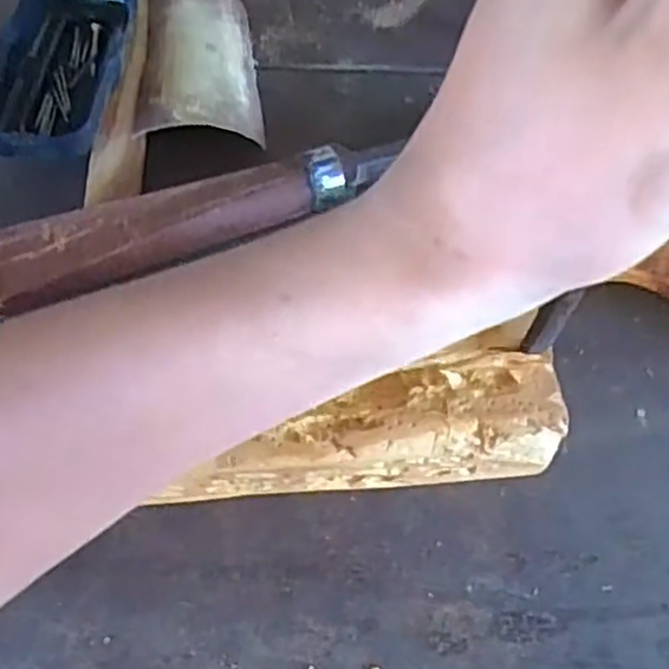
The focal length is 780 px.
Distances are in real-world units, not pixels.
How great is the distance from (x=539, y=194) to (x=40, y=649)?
0.22 metres

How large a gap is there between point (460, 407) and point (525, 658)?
0.09 metres

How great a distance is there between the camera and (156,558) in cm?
28.1

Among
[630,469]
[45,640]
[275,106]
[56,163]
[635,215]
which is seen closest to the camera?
[635,215]

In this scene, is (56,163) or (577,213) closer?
(577,213)

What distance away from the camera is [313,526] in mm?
287

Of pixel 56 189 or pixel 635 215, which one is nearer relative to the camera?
pixel 635 215

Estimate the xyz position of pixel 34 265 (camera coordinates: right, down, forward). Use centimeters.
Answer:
(-11.9, -2.7, 30.6)

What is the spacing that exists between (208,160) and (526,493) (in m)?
0.20

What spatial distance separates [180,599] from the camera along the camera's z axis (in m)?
0.27

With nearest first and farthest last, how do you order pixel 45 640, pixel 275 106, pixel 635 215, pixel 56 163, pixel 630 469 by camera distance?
pixel 635 215, pixel 45 640, pixel 630 469, pixel 56 163, pixel 275 106

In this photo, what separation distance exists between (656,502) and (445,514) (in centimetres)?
8.2

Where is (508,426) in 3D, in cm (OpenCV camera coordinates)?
(6.0, 3.2, 26.9)

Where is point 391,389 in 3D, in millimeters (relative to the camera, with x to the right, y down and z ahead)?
(20, 20, 275)

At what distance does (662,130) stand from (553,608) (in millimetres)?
199

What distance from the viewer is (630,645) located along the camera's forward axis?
27.5 centimetres

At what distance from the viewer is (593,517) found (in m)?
0.30

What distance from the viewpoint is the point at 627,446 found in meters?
0.31

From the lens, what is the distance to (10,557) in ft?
0.67

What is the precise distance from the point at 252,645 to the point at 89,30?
30.0cm

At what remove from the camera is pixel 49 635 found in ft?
0.86

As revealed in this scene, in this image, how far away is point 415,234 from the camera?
6.51 inches

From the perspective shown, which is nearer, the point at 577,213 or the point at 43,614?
the point at 577,213
